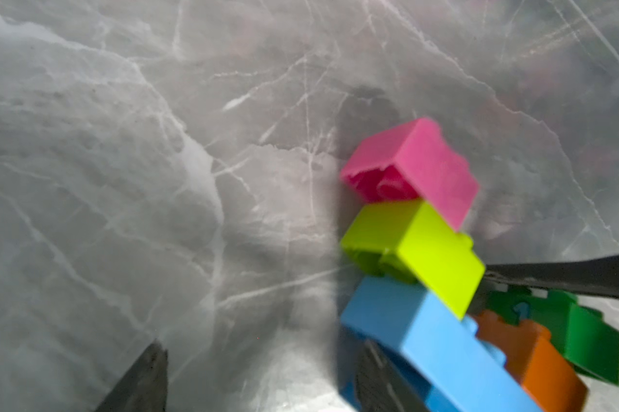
[INFO] measured fingertip distance to the orange brick at (544, 373): 0.09 m
[INFO] alignment offset from the tool axis to the pink brick at (402, 165): 0.04 m right, 0.05 m up
